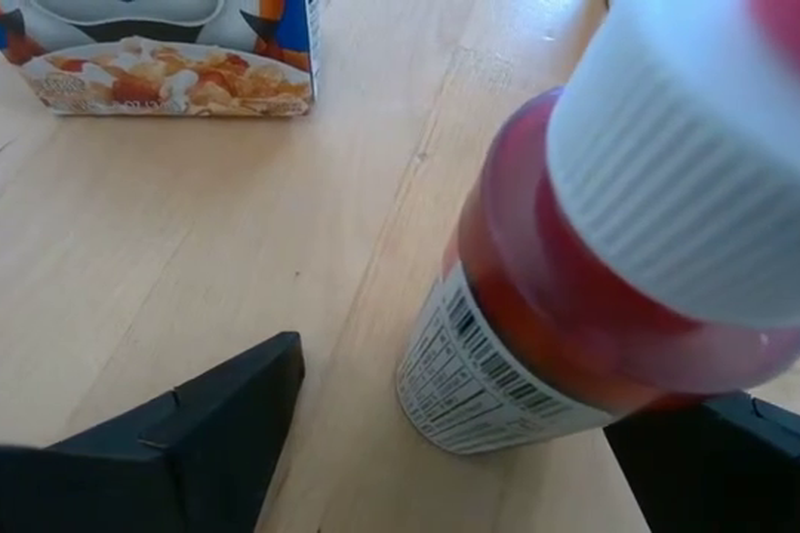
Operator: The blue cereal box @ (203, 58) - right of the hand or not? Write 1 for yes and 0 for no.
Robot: 0
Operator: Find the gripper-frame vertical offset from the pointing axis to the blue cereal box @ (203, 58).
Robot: 2.5 in up
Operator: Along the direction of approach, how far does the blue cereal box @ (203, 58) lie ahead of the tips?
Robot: 1.2 in
